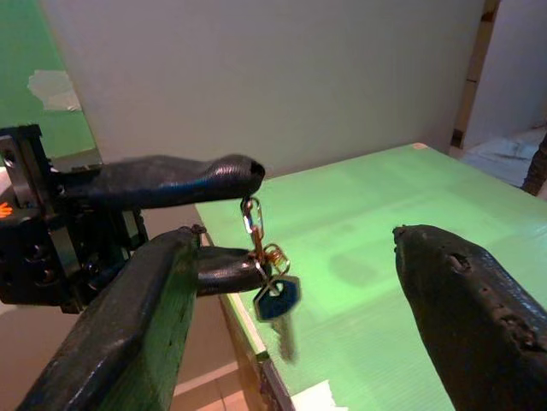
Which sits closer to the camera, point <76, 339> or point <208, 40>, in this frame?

point <76, 339>

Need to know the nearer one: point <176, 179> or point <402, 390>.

point <176, 179>

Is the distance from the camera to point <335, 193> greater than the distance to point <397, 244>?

yep

